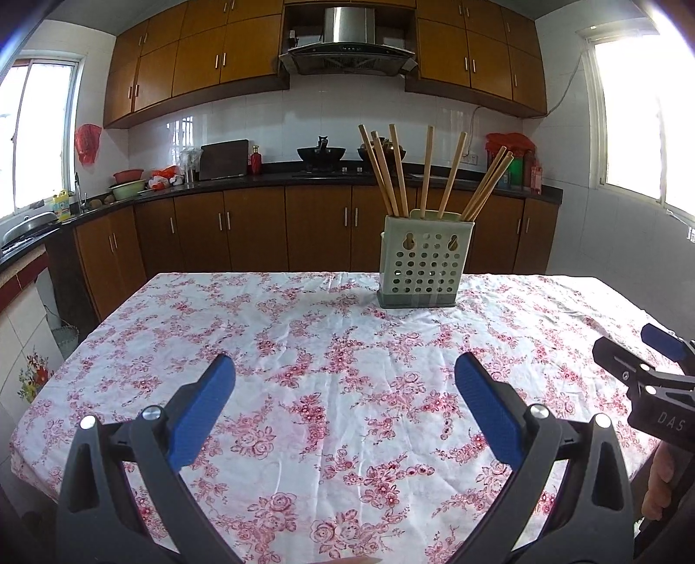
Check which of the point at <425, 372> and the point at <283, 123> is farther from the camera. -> the point at <283, 123>
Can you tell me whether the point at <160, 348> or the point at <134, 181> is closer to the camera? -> the point at <160, 348>
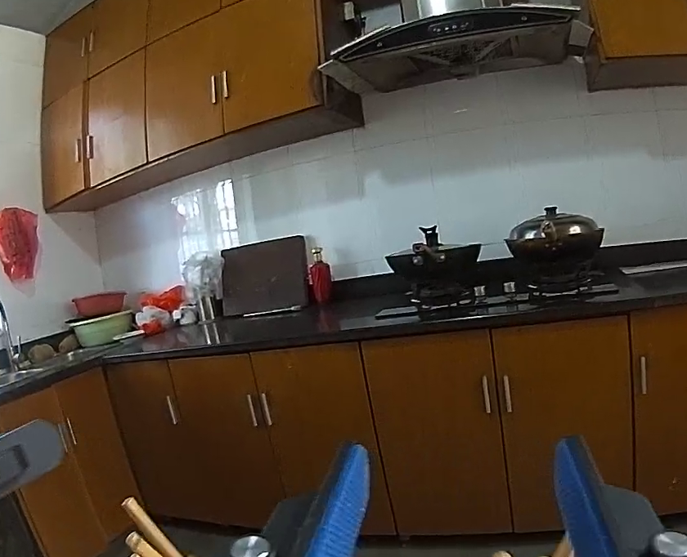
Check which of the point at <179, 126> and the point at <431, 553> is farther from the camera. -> the point at <179, 126>
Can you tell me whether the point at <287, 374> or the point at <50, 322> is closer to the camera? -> the point at <287, 374>
